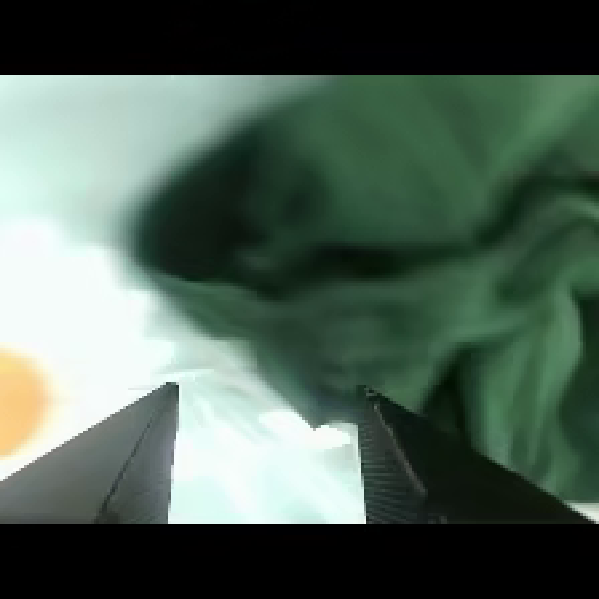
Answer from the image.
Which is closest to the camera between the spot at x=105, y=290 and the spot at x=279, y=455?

the spot at x=105, y=290

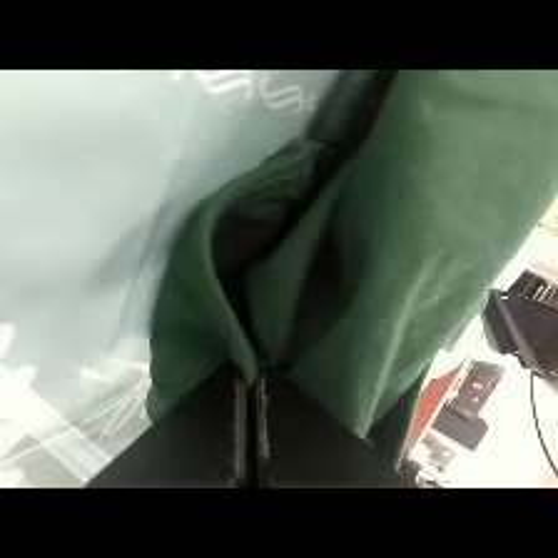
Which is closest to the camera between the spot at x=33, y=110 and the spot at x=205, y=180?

the spot at x=33, y=110

